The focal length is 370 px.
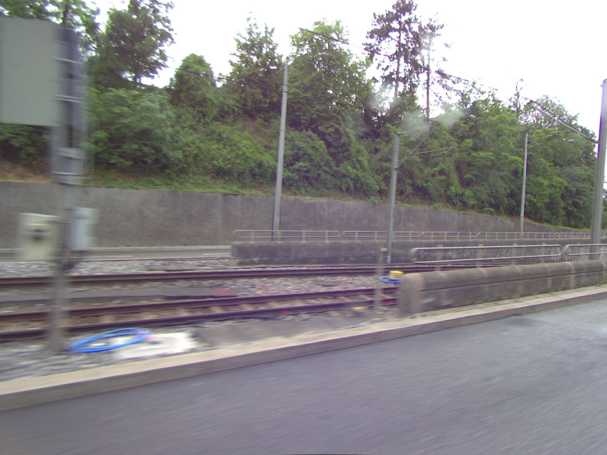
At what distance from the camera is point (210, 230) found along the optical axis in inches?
869

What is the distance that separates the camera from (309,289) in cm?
924

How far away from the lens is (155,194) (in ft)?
68.4

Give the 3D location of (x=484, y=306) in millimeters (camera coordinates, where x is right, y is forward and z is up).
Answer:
(3124, 6253, -1309)

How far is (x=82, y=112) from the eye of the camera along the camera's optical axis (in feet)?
15.7

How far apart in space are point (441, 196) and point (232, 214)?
2261 cm

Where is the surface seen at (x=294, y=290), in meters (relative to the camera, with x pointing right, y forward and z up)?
(-0.22, 9.13, -1.47)

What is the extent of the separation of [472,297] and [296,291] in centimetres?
410

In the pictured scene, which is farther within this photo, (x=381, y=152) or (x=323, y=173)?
(x=381, y=152)

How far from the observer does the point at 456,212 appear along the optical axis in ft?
111

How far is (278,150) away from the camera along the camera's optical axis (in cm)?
2402

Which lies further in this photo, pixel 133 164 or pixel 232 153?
pixel 232 153

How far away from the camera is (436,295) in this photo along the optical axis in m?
6.27

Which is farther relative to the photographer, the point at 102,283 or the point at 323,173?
the point at 323,173

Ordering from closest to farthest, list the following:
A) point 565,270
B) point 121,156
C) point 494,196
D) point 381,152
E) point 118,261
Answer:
point 565,270 < point 118,261 < point 121,156 < point 381,152 < point 494,196

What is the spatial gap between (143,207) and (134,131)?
14.6 feet

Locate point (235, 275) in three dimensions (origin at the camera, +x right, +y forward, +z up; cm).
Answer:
(-189, 1053, -128)

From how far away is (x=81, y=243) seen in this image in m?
4.46

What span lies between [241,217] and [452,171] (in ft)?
87.7

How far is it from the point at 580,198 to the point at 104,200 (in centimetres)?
6288

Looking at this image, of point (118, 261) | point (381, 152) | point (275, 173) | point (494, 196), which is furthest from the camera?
point (494, 196)

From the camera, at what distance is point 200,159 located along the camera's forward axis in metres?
24.1

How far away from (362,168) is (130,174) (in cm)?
1718
